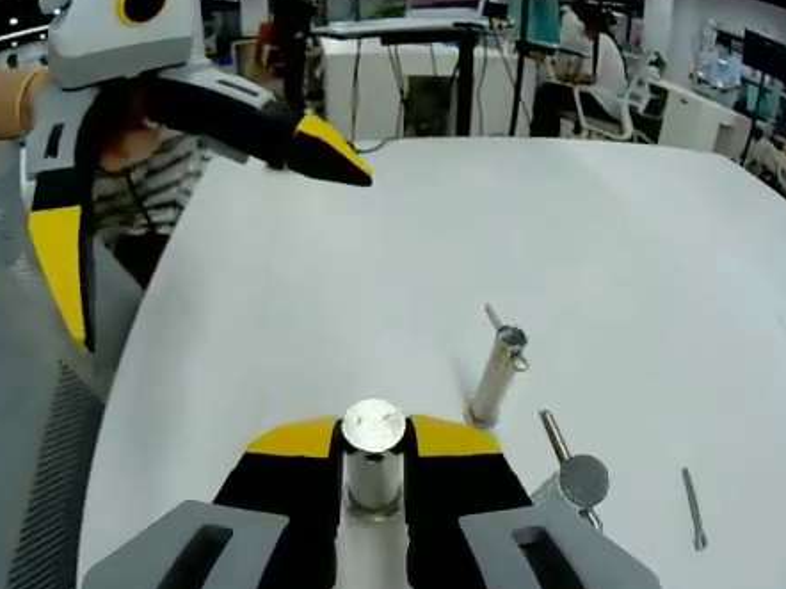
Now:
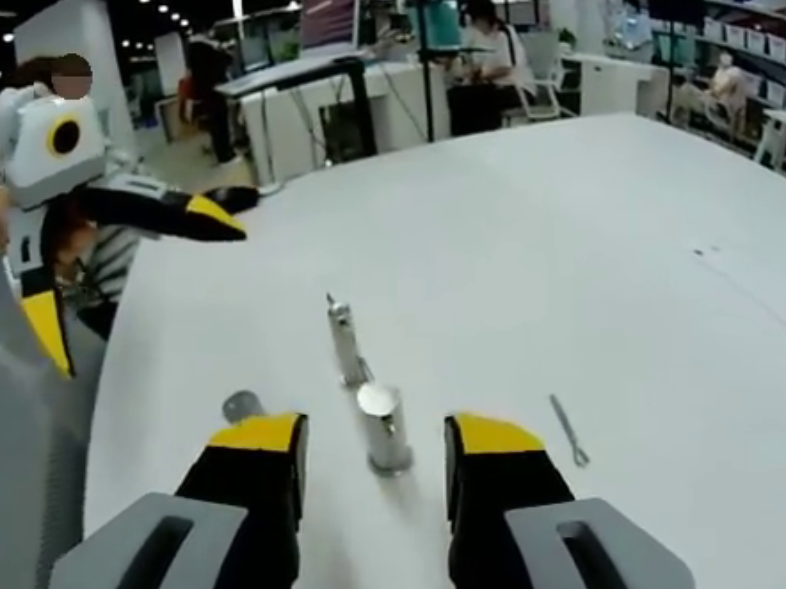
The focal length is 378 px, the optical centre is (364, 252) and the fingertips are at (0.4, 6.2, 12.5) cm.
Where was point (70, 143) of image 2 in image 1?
[149, 9]
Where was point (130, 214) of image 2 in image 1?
[214, 122]
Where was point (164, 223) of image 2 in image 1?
[259, 143]
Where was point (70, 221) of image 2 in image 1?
[127, 118]
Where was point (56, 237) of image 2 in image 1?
[102, 136]
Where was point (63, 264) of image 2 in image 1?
[105, 172]
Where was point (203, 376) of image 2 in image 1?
[251, 352]
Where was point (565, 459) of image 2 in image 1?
[685, 536]
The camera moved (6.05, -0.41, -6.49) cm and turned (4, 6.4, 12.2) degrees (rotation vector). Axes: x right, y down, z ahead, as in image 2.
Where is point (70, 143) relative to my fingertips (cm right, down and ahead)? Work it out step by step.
Same point in image 1: (149, 9)
Lens distortion: too large to triangulate
Depth by eye ≈ 18.1 cm
Right of the camera ≈ -18.9 cm
Down from the camera ≈ -7.0 cm
Offset = (right, down, depth) - fingertips = (-18.9, -7.0, 18.1) - (0.4, 6.2, 12.5) = (-19.3, -13.2, 5.6) cm
Between the fingers? no
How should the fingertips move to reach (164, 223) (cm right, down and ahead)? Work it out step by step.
Same point in image 1: (259, 143)
Lens distortion: too large to triangulate
Depth by eye ≈ 23.9 cm
Right of the camera ≈ -14.1 cm
Down from the camera ≈ -2.0 cm
Offset = (right, down, depth) - fingertips = (-14.1, -2.0, 23.9) - (0.4, 6.2, 12.5) = (-14.5, -8.2, 11.4) cm
Between the fingers? no
